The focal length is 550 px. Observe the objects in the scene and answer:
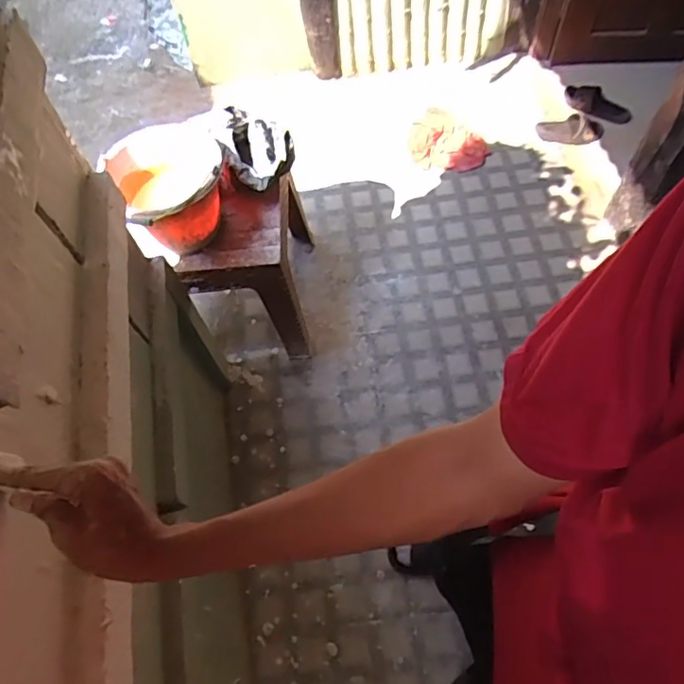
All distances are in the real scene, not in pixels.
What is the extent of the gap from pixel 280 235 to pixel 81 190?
0.51 meters

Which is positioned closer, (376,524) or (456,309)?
(376,524)

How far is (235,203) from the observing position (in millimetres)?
1340

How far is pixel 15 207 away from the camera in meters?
0.58

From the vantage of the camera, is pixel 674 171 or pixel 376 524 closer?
pixel 376 524

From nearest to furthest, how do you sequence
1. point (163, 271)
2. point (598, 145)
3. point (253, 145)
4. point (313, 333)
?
point (163, 271) < point (253, 145) < point (313, 333) < point (598, 145)

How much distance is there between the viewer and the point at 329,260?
182.3cm

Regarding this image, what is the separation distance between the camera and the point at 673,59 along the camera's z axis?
2.01 m

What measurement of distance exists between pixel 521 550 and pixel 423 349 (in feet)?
4.02

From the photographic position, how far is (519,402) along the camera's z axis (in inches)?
13.28

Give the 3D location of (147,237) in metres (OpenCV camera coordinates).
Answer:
(-0.437, -0.235, 1.242)

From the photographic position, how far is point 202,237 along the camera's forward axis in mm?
1269

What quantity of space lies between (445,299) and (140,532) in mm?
1438

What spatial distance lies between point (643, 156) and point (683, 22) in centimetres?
79.7

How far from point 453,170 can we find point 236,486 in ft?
4.20

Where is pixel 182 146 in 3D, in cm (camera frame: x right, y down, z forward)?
(-36.7, -44.9, 127.0)

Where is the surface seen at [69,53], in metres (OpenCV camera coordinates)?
(-1.087, -1.151, 2.201)

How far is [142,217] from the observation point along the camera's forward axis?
110.5 cm

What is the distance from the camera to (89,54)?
7.215 ft

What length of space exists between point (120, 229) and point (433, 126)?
1.42 metres

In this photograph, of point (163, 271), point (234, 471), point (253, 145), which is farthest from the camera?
point (234, 471)

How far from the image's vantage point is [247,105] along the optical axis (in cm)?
225.7

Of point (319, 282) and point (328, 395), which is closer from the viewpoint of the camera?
point (328, 395)
